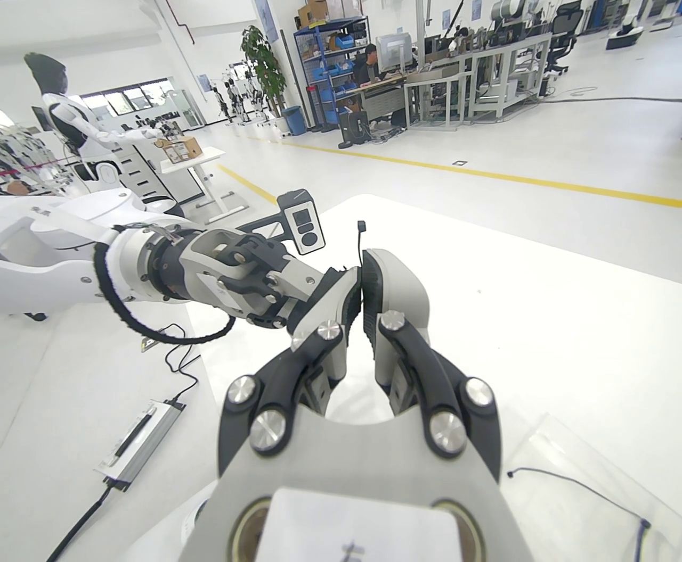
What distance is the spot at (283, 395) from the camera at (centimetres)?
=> 6.5 centimetres or so.
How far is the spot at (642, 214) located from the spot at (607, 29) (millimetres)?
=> The distance is about 5708 millimetres.
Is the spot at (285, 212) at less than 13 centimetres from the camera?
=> No
